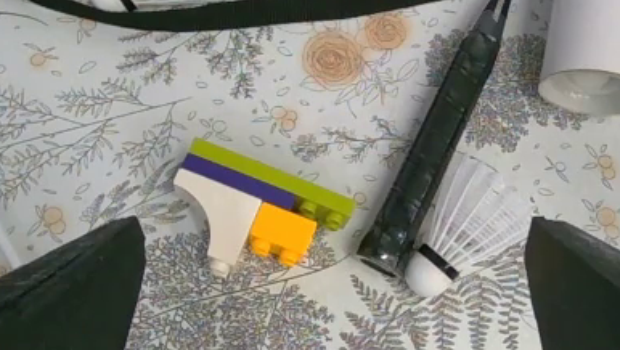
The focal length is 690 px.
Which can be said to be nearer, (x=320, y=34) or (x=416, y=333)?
(x=416, y=333)

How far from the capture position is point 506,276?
407mm

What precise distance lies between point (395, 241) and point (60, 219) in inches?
7.38

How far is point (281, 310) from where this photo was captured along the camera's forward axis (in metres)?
0.390

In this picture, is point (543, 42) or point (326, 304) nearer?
point (326, 304)

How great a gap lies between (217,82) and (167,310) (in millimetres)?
139

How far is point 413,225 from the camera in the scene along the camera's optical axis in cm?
38.5

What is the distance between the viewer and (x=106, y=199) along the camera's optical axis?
399 mm

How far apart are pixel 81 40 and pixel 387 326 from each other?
0.823ft

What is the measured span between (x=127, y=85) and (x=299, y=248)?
14.8 cm

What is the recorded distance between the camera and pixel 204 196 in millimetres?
372

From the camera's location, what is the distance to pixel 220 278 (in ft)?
1.283

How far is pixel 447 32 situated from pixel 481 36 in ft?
0.105

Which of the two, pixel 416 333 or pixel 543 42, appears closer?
pixel 416 333

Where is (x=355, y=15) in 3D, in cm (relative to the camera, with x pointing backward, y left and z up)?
(-44.7, -3.0, 10.5)

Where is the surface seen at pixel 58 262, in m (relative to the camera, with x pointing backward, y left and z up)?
(-0.114, 0.040, -0.014)

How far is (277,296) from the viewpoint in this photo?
0.392 m

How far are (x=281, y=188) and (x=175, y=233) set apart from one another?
0.069m

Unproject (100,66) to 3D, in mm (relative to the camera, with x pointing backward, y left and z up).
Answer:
(-421, 126, 66)

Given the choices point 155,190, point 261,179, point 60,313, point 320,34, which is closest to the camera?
point 60,313

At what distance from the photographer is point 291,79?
0.431m

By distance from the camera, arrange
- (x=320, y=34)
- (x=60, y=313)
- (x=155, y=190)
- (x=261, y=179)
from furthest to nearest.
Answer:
1. (x=320, y=34)
2. (x=155, y=190)
3. (x=261, y=179)
4. (x=60, y=313)

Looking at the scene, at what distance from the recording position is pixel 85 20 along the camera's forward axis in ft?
1.409
